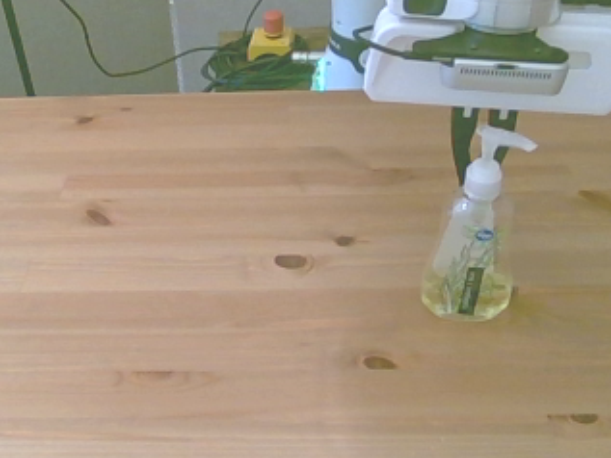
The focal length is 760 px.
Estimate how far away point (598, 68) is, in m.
0.576
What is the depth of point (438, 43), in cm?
58.9
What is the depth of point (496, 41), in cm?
56.4
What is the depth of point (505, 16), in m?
0.541
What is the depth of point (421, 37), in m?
0.586
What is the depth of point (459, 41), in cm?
58.5
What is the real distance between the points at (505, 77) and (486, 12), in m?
0.070
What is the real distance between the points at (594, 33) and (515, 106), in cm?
8.2
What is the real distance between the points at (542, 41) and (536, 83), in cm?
3.5
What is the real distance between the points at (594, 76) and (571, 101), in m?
0.025
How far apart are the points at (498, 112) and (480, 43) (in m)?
0.065
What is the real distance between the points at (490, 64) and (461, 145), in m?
0.079
